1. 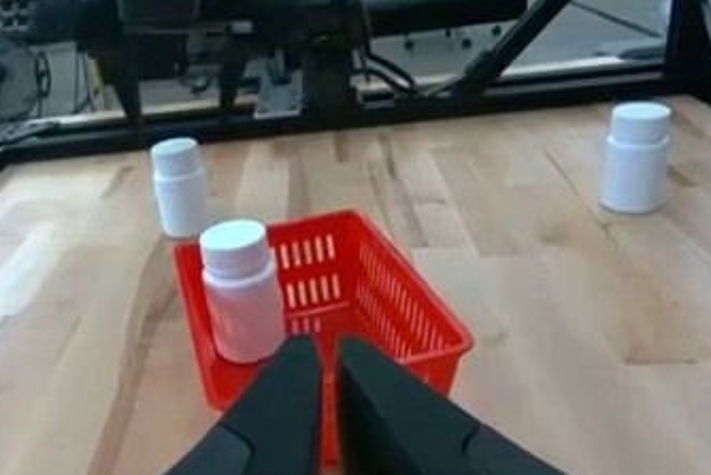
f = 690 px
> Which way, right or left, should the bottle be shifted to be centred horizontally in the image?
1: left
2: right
2
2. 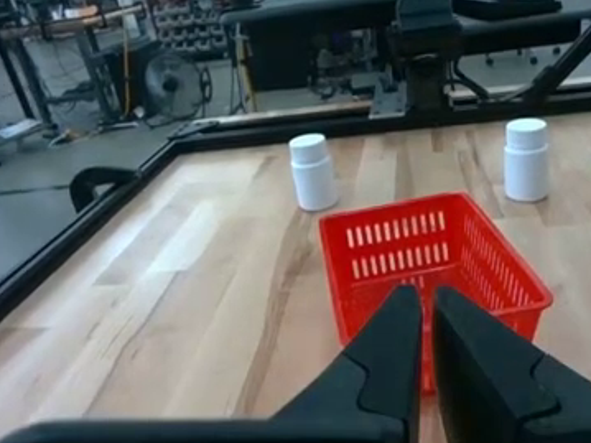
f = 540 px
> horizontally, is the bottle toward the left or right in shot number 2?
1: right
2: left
1
